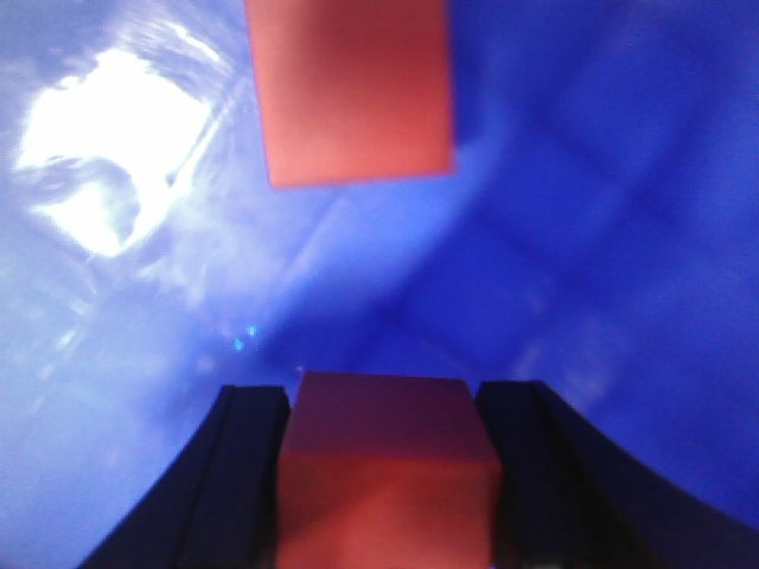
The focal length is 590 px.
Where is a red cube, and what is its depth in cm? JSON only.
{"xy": [388, 479], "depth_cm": 8.9}
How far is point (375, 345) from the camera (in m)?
0.167
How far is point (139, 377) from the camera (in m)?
0.160
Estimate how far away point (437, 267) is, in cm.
16.2
